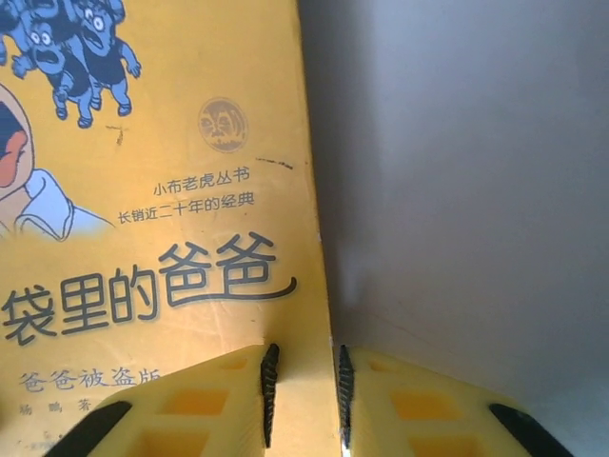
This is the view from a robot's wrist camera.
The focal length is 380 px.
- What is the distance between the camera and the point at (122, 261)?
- 102 millimetres.
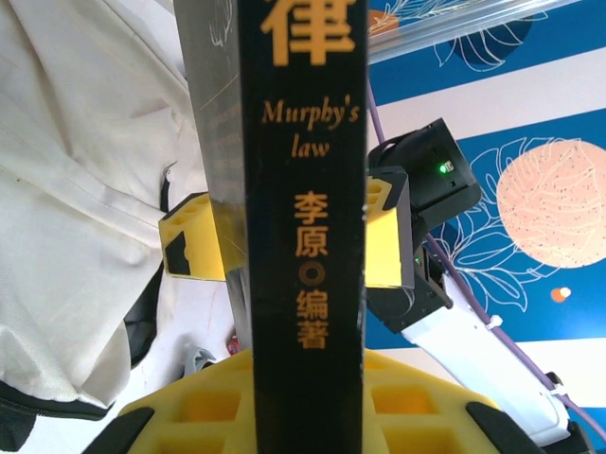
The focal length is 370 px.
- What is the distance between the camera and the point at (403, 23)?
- 753 millimetres.
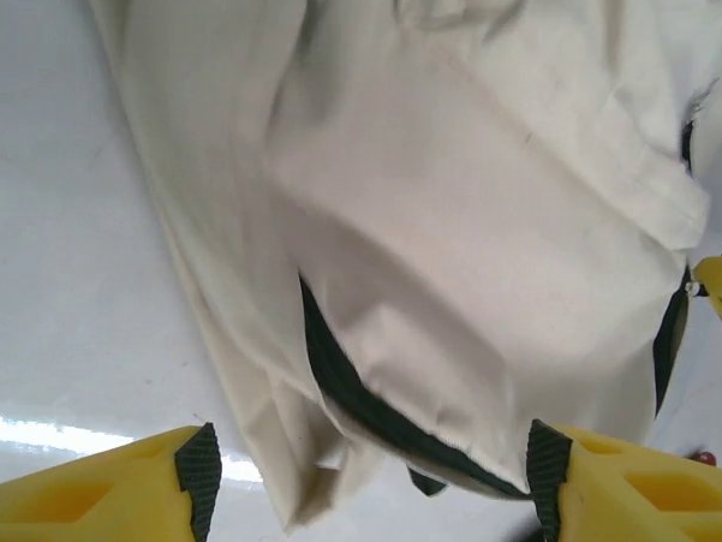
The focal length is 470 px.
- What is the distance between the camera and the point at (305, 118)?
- 206 millimetres.
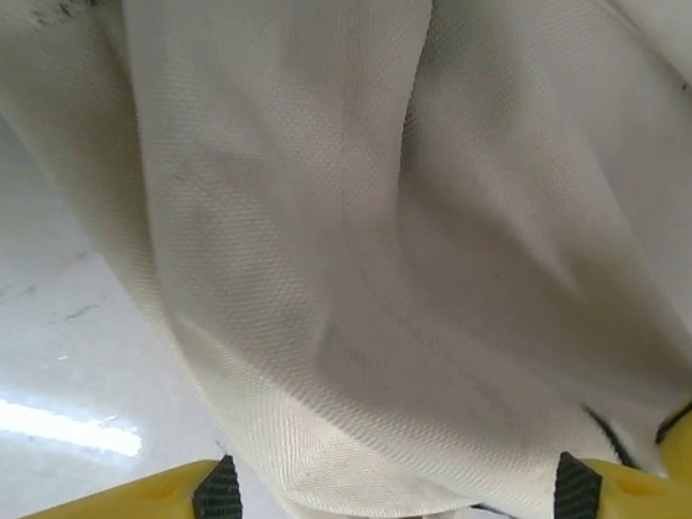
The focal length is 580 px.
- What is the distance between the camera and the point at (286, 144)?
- 120 millimetres.
